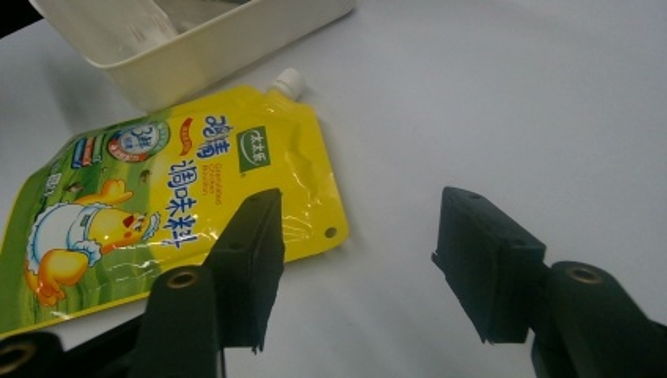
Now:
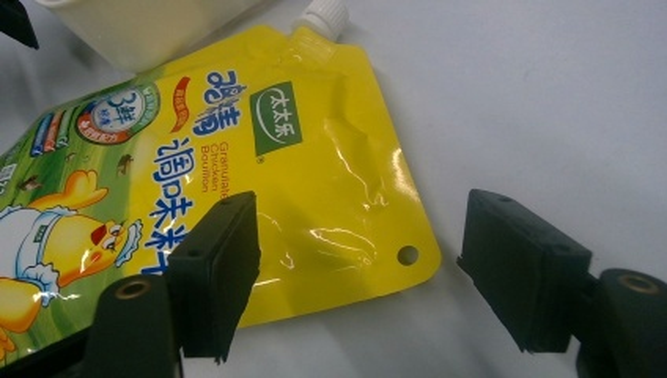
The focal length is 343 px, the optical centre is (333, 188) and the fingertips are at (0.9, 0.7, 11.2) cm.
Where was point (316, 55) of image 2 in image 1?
[282, 110]
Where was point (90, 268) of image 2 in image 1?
[124, 242]
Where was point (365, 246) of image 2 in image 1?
[306, 227]
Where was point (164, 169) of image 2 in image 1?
[175, 179]
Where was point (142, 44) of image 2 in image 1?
[156, 94]
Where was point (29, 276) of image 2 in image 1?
[78, 247]
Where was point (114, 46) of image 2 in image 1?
[137, 93]
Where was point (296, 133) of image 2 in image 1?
[267, 159]
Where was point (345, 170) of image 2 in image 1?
[296, 183]
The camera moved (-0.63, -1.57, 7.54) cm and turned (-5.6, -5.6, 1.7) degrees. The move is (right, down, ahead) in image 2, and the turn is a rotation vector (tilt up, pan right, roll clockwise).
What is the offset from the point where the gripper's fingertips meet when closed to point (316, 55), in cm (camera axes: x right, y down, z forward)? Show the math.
Match in image 1: (282, 110)
Lens distortion: small
With the camera's turn undone = (282, 110) rotated by (5.6, 5.6, -1.7) degrees = (312, 76)
Disparity in y = 76 - 55 = 21 px
Pixels from centre = 76 - 188 = -112 px
Depth = (focal length * move down - pixels from centre * move ahead) / disparity = (343 * (-1.57) - (-112) * 7.54) / 21 = (-538.51 - (-844.48)) / 21 = 305.97 / 21 = 14.6 cm
Right of the camera = (x - centre x) * depth / focal length = (316 - 333) * 14.6 / 343 = -0.7 cm
Down from the camera = (y - centre y) * depth / focal length = (55 - 188) * 14.6 / 343 = -5.7 cm
From the fingertips = (right, down, depth) - fingertips = (-0.7, -5.7, 14.6) - (0.9, 0.7, 11.2) = (-1.6, -6.4, 3.4) cm
Between the fingers? no
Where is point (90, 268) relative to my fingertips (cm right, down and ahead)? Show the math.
Match in image 1: (124, 242)
Lens distortion: small
With the camera's turn undone = (124, 242) rotated by (5.6, 5.6, -1.7) degrees = (171, 211)
Disparity in x = 171 - 90 = 81 px
Pixels from centre = 171 - 333 = -162 px
Depth = (focal length * move right - pixels from centre * move ahead) / disparity = (343 * (-0.63) - (-162) * 7.54) / 81 = (-216.09 - (-1221.48)) / 81 = 1005.39 / 81 = 12.4 cm
Right of the camera = (x - centre x) * depth / focal length = (90 - 333) * 12.4 / 343 = -8.8 cm
Down from the camera = (y - centre y) * depth / focal length = (268 - 188) * 12.4 / 343 = 2.9 cm
From the fingertips = (right, down, depth) - fingertips = (-8.8, 2.9, 12.4) - (0.9, 0.7, 11.2) = (-9.7, 2.2, 1.2) cm
Between the fingers? no
